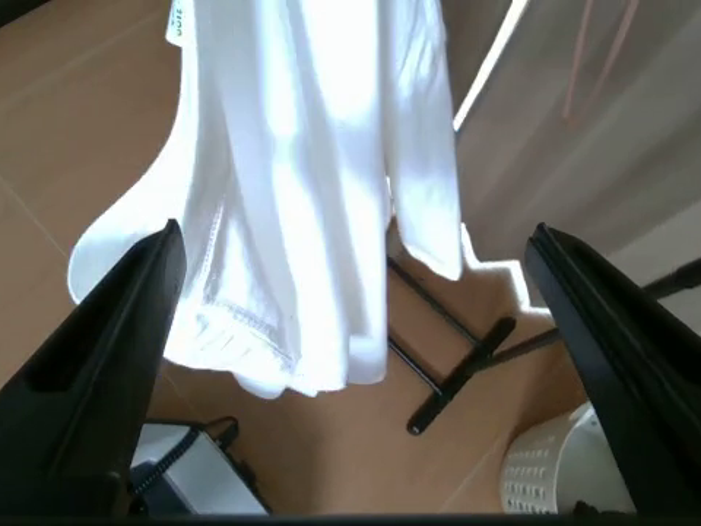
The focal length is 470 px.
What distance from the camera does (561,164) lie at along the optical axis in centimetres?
90.7

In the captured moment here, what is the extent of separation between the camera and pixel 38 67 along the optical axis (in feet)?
4.79

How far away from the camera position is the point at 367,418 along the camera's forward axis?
1.20 meters

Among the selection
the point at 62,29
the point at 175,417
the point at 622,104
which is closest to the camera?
the point at 622,104

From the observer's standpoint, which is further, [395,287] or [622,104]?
[395,287]

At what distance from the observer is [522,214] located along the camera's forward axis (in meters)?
1.09

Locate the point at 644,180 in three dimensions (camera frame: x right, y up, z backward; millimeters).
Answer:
(517, 145, -865)

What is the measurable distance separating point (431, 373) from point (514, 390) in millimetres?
224

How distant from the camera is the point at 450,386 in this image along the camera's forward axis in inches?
48.02

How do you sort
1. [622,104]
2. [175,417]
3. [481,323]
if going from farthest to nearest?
[481,323], [175,417], [622,104]

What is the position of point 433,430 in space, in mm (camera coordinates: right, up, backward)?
(206, -419, -1207)

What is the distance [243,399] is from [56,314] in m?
0.54

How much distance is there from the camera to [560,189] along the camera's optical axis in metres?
0.98

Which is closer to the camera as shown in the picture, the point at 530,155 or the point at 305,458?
the point at 530,155

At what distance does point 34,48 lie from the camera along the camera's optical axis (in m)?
1.48

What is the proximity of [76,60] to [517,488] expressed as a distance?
68.71 inches

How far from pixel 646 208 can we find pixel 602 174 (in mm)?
98

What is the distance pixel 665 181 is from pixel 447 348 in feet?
2.11

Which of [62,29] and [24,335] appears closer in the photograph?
[24,335]

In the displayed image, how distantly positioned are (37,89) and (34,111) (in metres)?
0.08

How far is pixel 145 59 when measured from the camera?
152.3 centimetres

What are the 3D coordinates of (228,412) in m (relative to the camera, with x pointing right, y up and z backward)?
(-0.301, -0.369, -1.159)

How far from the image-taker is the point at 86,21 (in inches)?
60.95
